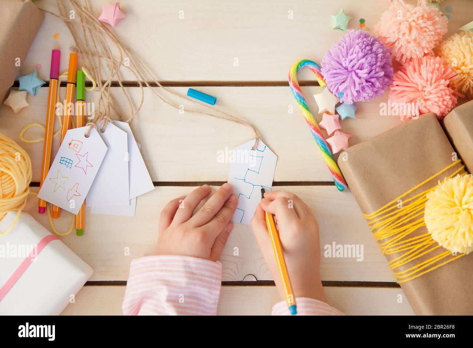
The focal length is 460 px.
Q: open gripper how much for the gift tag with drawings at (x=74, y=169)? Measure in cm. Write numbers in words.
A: Five centimetres
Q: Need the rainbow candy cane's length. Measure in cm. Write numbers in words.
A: Fourteen centimetres
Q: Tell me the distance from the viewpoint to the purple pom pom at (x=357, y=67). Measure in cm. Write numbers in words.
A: Forty-four centimetres
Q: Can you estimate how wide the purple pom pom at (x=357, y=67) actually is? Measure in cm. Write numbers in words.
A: Seven centimetres
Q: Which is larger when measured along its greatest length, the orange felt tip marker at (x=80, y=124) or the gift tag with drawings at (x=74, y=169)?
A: The orange felt tip marker
